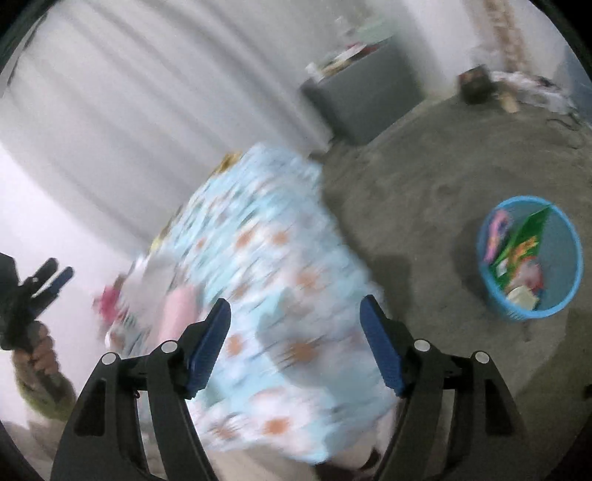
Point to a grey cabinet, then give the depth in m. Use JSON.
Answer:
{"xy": [370, 89], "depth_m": 0.893}

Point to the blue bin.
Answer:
[566,296]

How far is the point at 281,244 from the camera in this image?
23.3 centimetres

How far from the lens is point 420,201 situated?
0.700 metres

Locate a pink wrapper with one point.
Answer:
(498, 233)

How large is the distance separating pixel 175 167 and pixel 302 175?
3.105 ft

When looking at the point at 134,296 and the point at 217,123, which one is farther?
the point at 217,123

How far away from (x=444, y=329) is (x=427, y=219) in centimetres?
35.8

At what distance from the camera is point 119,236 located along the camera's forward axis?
1149 millimetres

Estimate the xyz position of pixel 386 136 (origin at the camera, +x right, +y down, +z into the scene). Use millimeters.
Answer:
(472, -552, 1007)

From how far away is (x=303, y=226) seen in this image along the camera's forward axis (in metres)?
0.280

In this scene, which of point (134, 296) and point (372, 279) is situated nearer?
point (134, 296)

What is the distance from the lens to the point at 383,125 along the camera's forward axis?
1023mm

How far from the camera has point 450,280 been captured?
1.670 feet

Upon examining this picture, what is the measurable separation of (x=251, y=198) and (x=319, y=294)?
0.614ft

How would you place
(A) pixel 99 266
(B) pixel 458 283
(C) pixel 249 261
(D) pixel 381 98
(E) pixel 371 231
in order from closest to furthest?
(C) pixel 249 261 < (B) pixel 458 283 < (E) pixel 371 231 < (D) pixel 381 98 < (A) pixel 99 266

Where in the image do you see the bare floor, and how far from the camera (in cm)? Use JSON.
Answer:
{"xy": [426, 178], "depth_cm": 73.2}

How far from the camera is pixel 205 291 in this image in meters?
0.255

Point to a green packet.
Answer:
[525,237]

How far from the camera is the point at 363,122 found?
100.1 cm

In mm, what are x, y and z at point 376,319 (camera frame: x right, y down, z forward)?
(36, 33, 91)

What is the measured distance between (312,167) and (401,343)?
0.561 m
